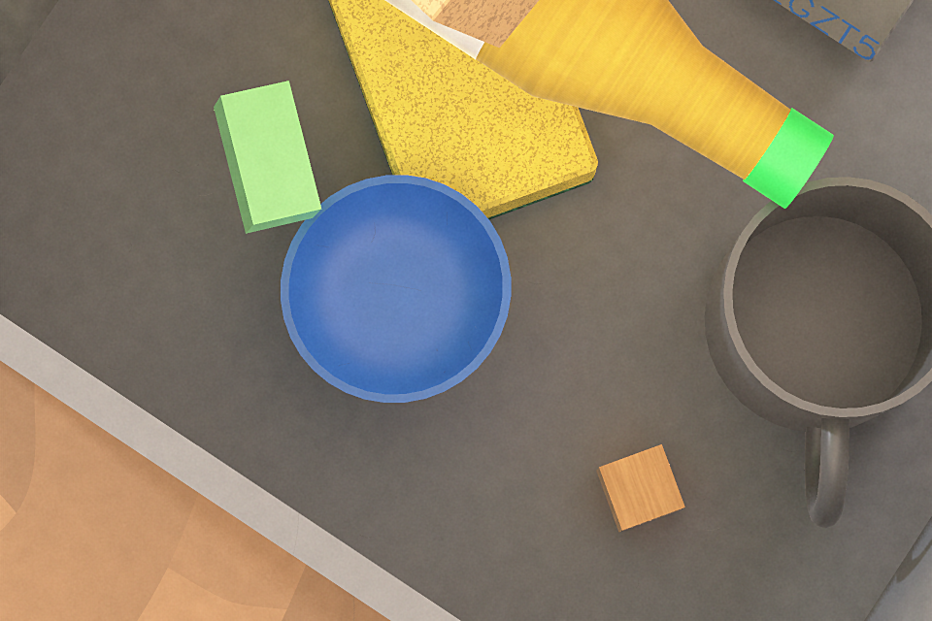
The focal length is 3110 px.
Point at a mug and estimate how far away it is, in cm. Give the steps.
Position in the image: (826, 319)
Opposite edges: (719, 265), (914, 395)
Span in pixels = √((914 - 719)² + (395 - 265)²) = 234 px
Actual span ≈ 8.1 cm
Depth = focal length · actual span / span in pixels = 3110 · 8.1 / 234 = 107.7 cm
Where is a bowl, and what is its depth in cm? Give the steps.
Position in the image: (395, 288)
Opposite edges: (281, 288), (510, 288)
Span in pixels = 510 - 281 = 229 px
Actual span ≈ 8.2 cm
Depth = focal length · actual span / span in pixels = 3110 · 8.2 / 229 = 111.4 cm
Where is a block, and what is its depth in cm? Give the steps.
Position in the image: (640, 488)
Opposite edges: (607, 500), (673, 476)
Span in pixels = √((673 - 607)² + (500 - 476)²) = 70 px
Actual span ≈ 2.6 cm
Depth = focal length · actual span / span in pixels = 3110 · 2.6 / 70 = 115.5 cm
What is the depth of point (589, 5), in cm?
103.0
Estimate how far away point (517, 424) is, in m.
1.151
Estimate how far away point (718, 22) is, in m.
1.166
